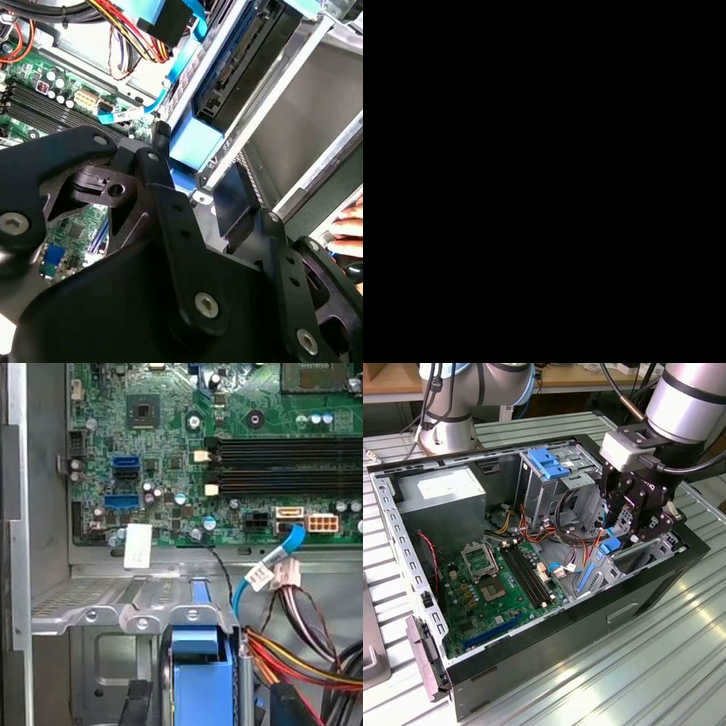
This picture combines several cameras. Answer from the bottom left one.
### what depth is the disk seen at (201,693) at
The camera is 7.0 inches from the disk seen at (201,693).

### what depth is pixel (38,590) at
The camera is 9.7 inches from pixel (38,590).

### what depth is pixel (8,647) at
The camera is 6.4 inches from pixel (8,647).

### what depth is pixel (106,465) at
The camera is 12.1 inches from pixel (106,465).

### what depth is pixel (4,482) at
The camera is 6.2 inches from pixel (4,482).

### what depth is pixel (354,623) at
The camera is 12.9 inches from pixel (354,623).

